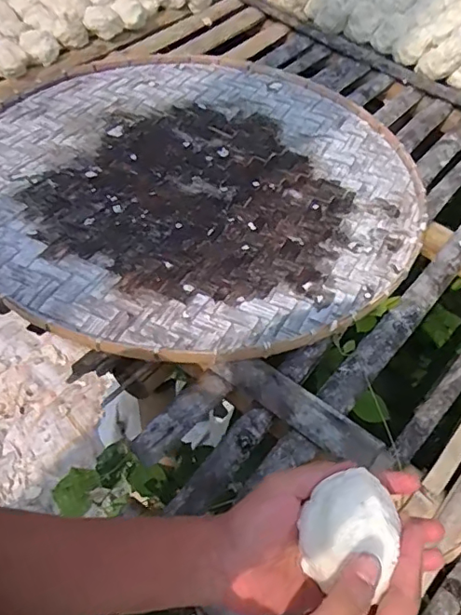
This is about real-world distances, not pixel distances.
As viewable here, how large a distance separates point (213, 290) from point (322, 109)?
50.5 cm

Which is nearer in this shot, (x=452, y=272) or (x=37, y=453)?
(x=452, y=272)

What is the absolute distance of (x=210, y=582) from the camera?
1.180 feet

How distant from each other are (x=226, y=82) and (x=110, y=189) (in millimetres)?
379

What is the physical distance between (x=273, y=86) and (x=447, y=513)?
0.83 meters

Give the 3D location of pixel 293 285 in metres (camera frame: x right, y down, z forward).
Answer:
(0.088, -0.031, 0.719)

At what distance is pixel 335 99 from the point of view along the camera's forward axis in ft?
3.38

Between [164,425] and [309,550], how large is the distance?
0.28 metres

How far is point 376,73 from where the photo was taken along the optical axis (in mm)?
1114

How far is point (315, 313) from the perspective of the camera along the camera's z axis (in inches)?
27.03

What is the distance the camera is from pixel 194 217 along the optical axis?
80.6cm

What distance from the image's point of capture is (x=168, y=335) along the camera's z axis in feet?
2.13

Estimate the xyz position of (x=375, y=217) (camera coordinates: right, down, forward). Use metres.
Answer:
(0.231, -0.143, 0.821)

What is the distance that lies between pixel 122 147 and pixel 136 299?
13.97 inches

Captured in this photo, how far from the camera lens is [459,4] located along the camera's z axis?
1.22 metres

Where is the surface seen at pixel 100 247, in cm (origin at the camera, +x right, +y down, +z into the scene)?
(-17.9, -8.4, 74.1)

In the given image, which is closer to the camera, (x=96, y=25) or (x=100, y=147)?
(x=100, y=147)

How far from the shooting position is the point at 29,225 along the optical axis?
747 mm

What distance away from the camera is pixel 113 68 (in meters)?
1.05

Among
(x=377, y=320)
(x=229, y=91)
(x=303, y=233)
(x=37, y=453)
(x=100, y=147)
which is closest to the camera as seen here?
(x=377, y=320)

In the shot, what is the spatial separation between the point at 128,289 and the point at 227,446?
0.24 metres

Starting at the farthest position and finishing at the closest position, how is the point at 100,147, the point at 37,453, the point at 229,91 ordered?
1. the point at 37,453
2. the point at 229,91
3. the point at 100,147

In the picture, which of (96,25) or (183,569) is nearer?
(183,569)
